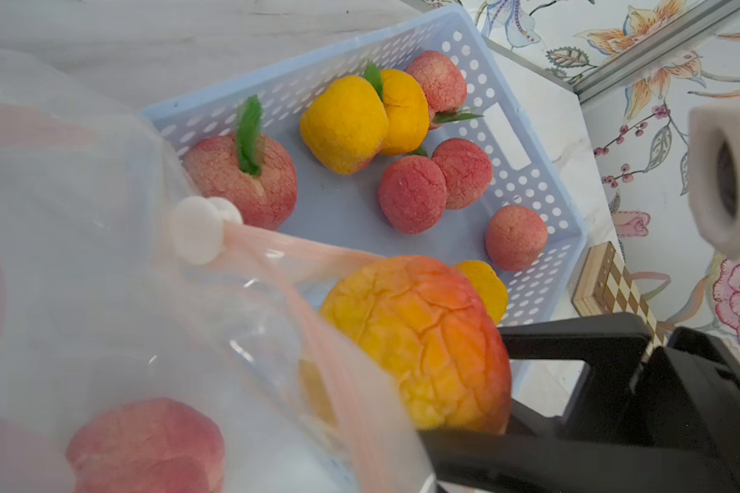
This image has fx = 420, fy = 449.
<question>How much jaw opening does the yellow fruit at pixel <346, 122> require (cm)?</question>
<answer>It's about 5.9 cm across.</answer>
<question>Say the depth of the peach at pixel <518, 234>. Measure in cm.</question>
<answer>40.5 cm.</answer>
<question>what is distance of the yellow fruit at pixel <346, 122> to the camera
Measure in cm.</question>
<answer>Somewhere near 28.6 cm.</answer>
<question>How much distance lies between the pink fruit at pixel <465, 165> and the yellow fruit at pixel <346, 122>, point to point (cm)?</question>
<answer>About 12.5 cm, straight-line.</answer>
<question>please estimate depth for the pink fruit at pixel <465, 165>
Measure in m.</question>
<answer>Close to 0.366 m.</answer>
